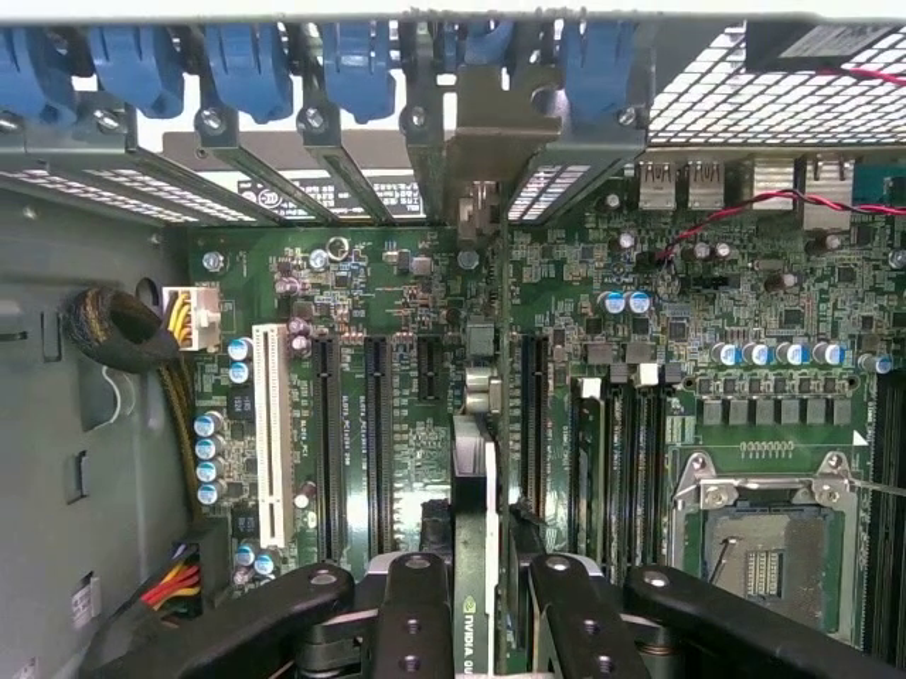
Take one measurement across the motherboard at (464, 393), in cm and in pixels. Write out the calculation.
Physical span ≈ 27.4 cm
Endpoints: (196, 370), (875, 429)
Apparent span = √((875 − 196)² + (429 − 370)²) = 682 px
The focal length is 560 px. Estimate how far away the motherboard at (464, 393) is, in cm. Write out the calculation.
Depth = focal length × physical span ÷ apparent span = 560 × 27.4 ÷ 682 = 22.5 cm
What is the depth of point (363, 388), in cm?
22.2
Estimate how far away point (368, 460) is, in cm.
22.4
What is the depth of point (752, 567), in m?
0.226
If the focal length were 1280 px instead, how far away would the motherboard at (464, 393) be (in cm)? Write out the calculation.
Depth = focal length × physical span ÷ apparent span = 1280 × 27.4 ÷ 682 = 51.4 cm
